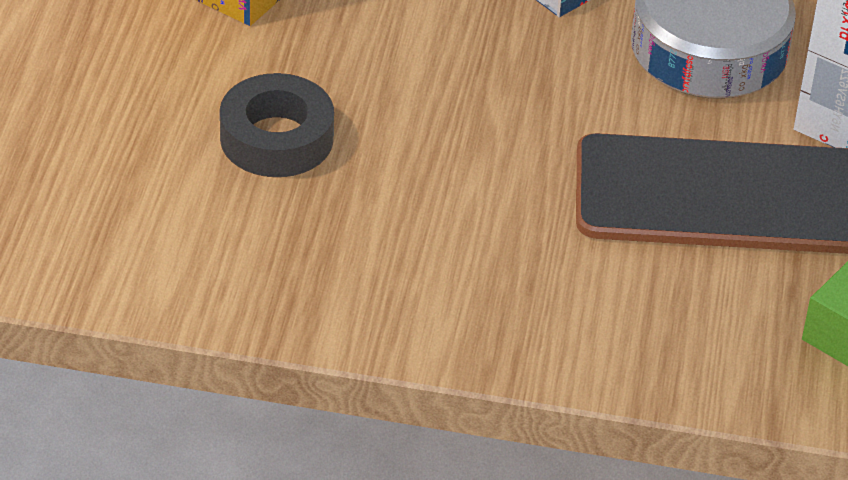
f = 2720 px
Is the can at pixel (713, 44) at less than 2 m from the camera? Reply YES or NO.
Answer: YES
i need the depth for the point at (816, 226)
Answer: 1.36 m
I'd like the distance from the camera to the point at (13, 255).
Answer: 1.33 m
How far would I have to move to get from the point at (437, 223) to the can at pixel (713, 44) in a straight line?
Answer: 0.18 m
